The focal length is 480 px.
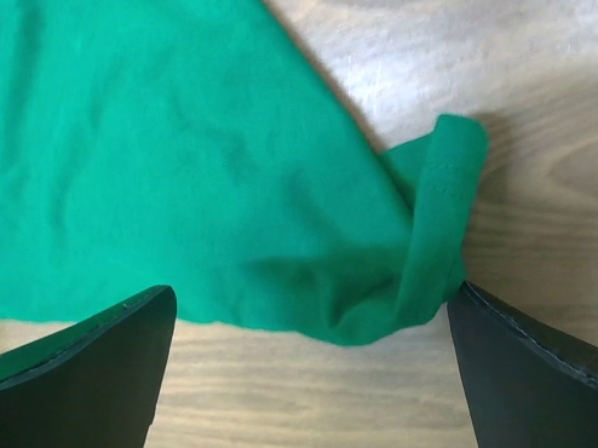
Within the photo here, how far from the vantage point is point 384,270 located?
0.151 meters

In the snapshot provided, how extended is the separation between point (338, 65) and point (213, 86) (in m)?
0.048

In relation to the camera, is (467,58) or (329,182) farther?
(329,182)

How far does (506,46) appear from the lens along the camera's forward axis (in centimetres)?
12.4

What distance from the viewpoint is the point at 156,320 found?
0.134 metres

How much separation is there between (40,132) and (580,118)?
0.216 m

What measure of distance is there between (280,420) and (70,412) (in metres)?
0.125

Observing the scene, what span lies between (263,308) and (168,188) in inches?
2.40

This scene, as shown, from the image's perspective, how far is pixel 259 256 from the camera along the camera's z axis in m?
0.179

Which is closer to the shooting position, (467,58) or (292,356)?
(467,58)

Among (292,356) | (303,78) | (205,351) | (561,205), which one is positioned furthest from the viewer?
(205,351)

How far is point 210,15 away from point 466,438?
0.554 ft

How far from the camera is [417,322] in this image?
14.0cm

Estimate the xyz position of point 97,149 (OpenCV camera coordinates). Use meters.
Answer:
(-0.085, -0.031, 0.207)

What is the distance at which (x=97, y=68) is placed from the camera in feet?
0.640

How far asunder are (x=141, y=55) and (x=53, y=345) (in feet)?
0.405

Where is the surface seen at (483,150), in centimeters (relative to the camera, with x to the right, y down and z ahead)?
(5.0, -2.0, 12.7)

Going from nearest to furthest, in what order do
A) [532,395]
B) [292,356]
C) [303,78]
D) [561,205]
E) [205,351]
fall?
1. [532,395]
2. [561,205]
3. [303,78]
4. [292,356]
5. [205,351]

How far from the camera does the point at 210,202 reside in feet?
0.607

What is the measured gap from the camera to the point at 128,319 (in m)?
0.116

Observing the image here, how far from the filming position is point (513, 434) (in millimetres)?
95

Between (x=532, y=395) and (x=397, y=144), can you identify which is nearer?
(x=532, y=395)

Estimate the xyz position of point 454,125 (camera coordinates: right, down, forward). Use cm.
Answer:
(4.2, -2.6, 12.6)
